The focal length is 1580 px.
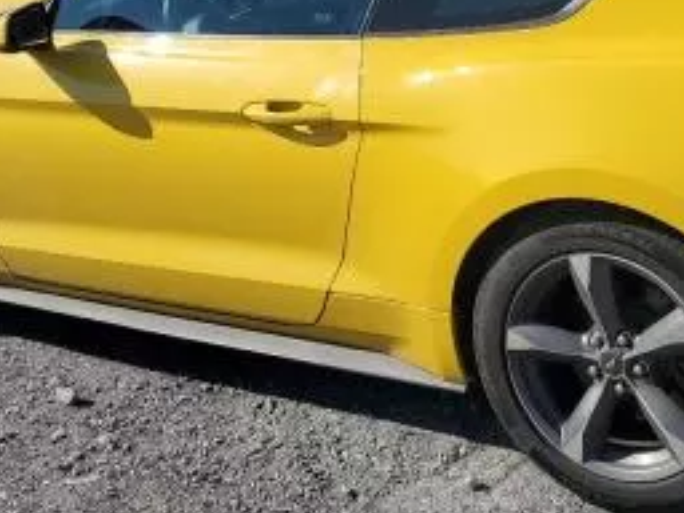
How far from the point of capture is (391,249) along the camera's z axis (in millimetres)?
3835

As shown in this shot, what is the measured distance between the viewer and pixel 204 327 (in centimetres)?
440

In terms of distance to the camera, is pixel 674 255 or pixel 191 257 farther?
pixel 191 257

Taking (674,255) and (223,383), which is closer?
(674,255)

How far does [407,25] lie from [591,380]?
0.96m

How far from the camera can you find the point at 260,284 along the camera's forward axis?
4.14 metres

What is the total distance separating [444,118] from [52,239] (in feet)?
4.86

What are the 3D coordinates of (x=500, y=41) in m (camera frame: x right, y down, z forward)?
(0.37, -0.50, 3.62)

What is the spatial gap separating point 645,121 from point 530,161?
29cm

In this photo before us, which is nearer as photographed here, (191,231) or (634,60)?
(634,60)

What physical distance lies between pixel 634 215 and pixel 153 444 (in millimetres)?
1615

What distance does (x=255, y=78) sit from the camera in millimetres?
4009

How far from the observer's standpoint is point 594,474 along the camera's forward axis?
3651mm

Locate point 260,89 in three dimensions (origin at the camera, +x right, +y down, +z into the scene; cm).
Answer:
(-20, -42, 399)

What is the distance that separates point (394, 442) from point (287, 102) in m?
0.96

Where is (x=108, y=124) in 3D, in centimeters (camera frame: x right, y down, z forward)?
(-63, -36, 436)

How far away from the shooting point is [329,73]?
388 centimetres

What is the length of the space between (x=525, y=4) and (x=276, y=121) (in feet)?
2.32

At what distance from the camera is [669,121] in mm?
3283

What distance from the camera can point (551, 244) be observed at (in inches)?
138

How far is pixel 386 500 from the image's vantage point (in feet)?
12.8
